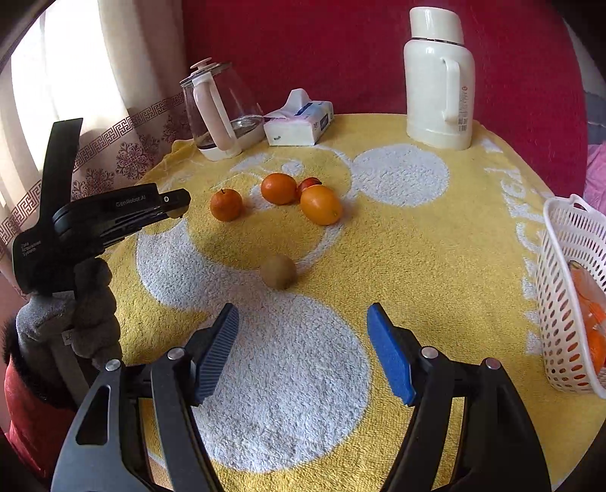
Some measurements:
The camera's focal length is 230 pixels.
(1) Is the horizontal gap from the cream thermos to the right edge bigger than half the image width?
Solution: No
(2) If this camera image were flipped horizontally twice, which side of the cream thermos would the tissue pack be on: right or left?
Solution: Left
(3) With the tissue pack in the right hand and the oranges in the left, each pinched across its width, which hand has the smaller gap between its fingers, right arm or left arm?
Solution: Left arm
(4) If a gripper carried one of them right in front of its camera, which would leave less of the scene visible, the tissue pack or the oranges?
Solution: The tissue pack
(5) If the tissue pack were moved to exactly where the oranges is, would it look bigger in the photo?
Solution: Yes
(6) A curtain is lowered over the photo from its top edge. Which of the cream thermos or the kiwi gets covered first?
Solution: The cream thermos
